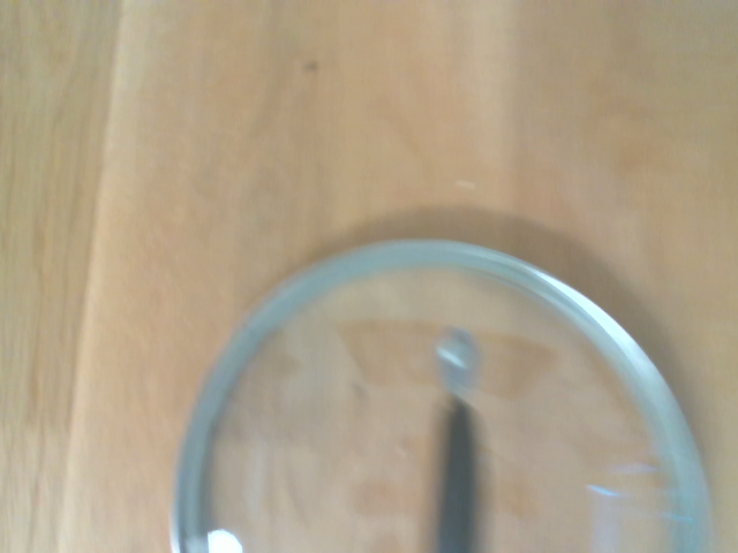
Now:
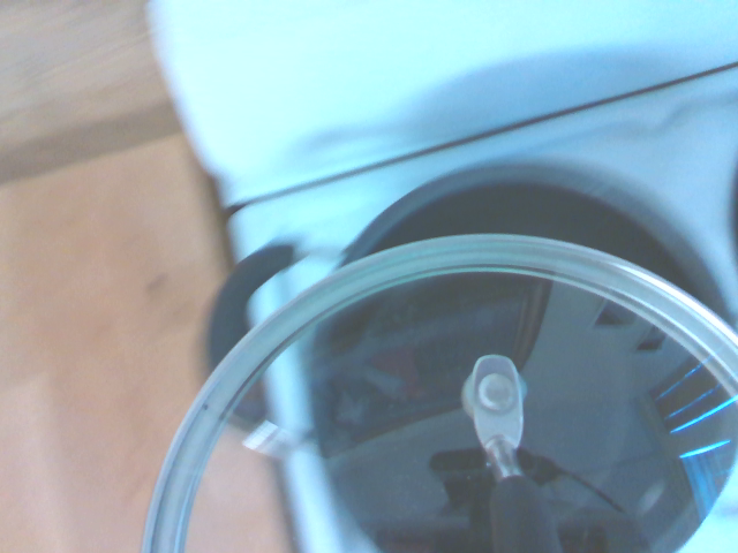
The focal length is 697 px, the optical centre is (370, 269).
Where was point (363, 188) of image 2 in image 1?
out of view
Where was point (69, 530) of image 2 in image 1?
[513, 125]
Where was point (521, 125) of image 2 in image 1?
out of view
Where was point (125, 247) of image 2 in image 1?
out of view
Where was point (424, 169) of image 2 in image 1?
out of view
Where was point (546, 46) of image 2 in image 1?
out of view
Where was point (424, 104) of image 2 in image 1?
out of view
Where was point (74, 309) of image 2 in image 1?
out of view
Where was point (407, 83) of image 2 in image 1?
out of view
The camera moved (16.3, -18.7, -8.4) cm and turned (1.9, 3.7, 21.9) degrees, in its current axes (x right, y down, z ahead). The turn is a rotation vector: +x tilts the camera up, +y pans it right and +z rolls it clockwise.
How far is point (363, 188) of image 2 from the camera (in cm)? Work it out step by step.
In image 1: out of view, so can't triangulate
Depth by eye ≈ 38.7 cm
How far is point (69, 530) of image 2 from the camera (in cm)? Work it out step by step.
In image 1: (513, 125)
Lens distortion: small
With the camera's turn undone = (513, 125) rotated by (-1.9, -3.7, -21.9) degrees = (408, 116)
Disparity in y = 116 - 530 = -414 px
Pixels from centre = 116 - 269 = -153 px
Depth = (focal length * move down - pixels from centre * move ahead) / disparity = (697 * (-18.7) - (-153) * (-8.4)) / (-414) = (-13033.9 - 1285.2) / (-414) = -14319.1 / (-414) = 34.6 cm
